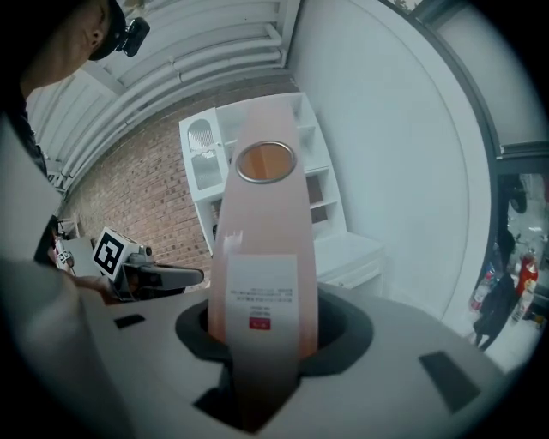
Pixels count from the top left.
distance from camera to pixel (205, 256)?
around 1.131 meters
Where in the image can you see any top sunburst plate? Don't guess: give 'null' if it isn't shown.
null
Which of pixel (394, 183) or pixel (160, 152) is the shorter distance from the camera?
pixel (394, 183)
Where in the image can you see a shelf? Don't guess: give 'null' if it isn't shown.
(318, 167)
